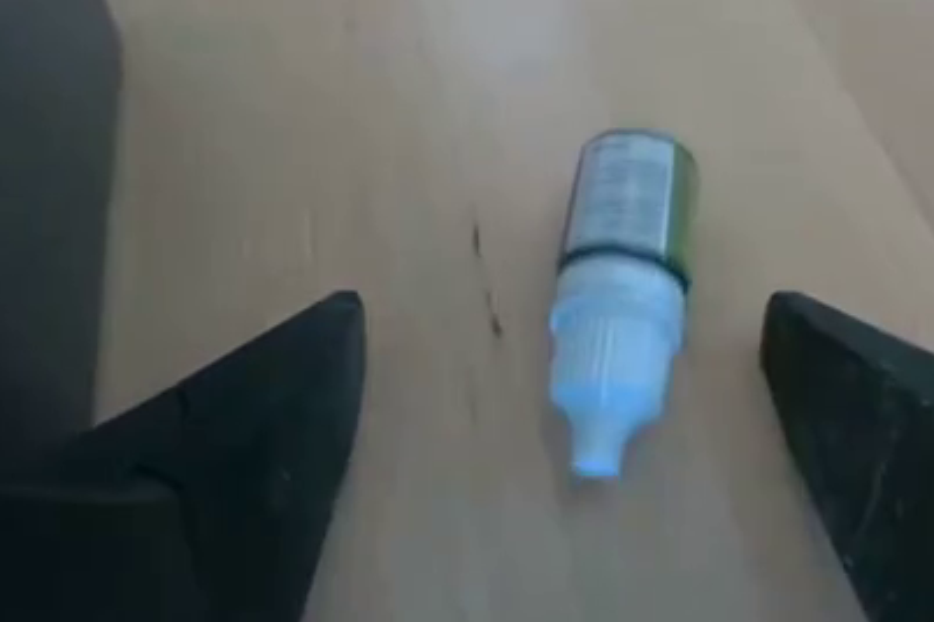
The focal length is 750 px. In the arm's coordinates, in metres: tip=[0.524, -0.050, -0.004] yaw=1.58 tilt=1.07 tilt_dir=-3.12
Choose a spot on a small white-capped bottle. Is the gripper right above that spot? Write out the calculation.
Small white-capped bottle: pixel (623, 261)
Spot straight below the gripper: (576, 337)
Gap right in the picture ≈ 0.006 m
Gap up in the picture ≈ 0.003 m
Picture right, in the arm's axes = (cos(yaw), sin(yaw)) = (cos(1.58), sin(1.58)) = (-0.009, 1.000)
Picture up, in the arm's axes = (-sin(yaw), cos(yaw)) = (-1.000, -0.009)
Move = gap right · picture right + gap up · picture up = 0.006 · (-0.009, 1.000) + 0.003 · (-1.000, -0.009) = (-0.003, 0.006) m
Target = tip + move = (0.524, -0.050) + (-0.003, 0.006) = (0.521, -0.044) m
Distance to move = √((-0.003)² + 0.006²) = 0.007 m
Lined up (within 0.02 m)? 0.007 < 0.02, so yes
